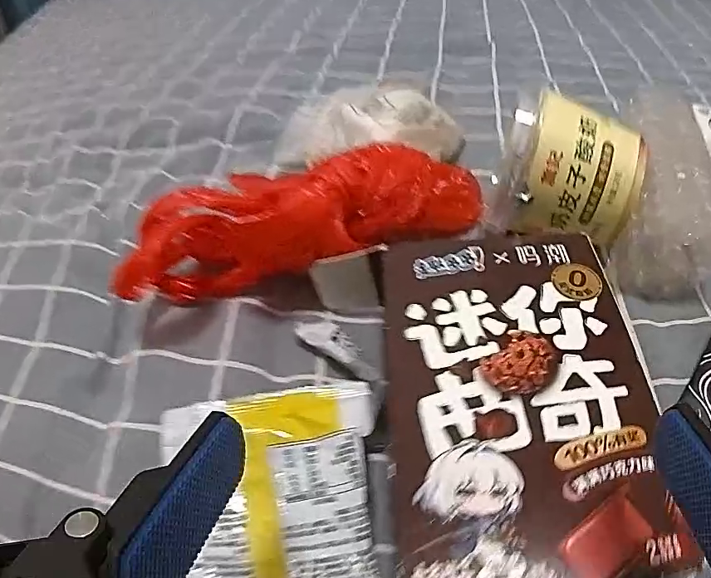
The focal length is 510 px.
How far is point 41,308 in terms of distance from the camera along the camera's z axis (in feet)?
0.88

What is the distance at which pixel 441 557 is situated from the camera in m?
0.13

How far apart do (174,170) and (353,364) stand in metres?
0.21

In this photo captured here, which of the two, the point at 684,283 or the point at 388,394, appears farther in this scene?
the point at 684,283

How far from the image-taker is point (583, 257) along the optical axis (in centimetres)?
19.7

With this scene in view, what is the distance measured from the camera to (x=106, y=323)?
255mm

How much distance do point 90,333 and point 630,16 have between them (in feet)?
2.19

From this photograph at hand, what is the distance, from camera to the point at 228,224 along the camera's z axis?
0.22m

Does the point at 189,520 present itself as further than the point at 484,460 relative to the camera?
No

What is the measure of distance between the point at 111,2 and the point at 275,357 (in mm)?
818

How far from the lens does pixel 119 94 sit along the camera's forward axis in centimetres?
44.3

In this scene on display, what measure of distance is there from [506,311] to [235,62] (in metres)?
0.40

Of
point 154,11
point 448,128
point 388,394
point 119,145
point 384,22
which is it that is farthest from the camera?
point 154,11

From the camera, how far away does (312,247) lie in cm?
22.5

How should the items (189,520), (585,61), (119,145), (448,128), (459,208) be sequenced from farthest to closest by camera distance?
(585,61), (119,145), (448,128), (459,208), (189,520)

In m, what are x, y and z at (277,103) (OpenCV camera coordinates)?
(-0.065, -0.144, 0.382)

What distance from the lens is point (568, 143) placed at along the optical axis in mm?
214

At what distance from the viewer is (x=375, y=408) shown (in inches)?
7.88

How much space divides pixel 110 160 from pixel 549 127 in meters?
0.32

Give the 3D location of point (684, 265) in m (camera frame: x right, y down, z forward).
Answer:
(0.155, -0.011, 0.206)

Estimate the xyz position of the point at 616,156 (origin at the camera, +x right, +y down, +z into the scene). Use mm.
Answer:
(122, -63, 213)

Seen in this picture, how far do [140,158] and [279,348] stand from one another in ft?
0.70

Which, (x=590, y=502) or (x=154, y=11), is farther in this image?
(x=154, y=11)
